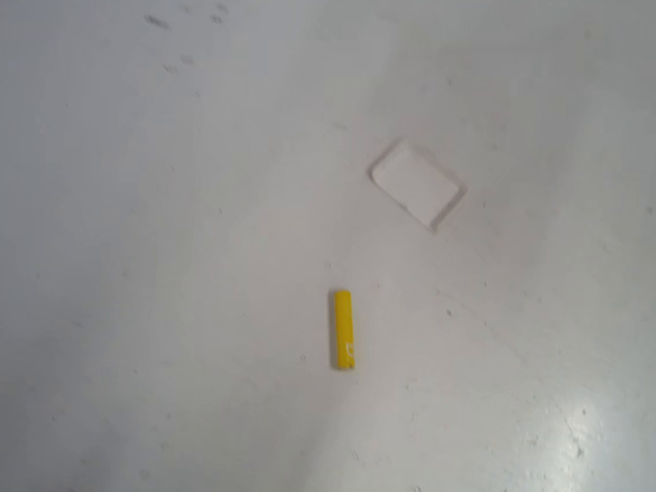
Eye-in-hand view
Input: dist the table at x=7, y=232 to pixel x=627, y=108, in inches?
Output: 16.6
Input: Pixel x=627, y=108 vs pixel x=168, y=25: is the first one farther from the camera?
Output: no
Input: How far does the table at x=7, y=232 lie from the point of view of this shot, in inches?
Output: 10.5
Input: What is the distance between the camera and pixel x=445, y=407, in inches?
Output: 8.0
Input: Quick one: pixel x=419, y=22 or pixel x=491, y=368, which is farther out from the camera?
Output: pixel x=419, y=22
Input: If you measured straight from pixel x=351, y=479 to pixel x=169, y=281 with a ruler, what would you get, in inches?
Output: 6.0
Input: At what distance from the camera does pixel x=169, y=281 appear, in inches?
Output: 9.7
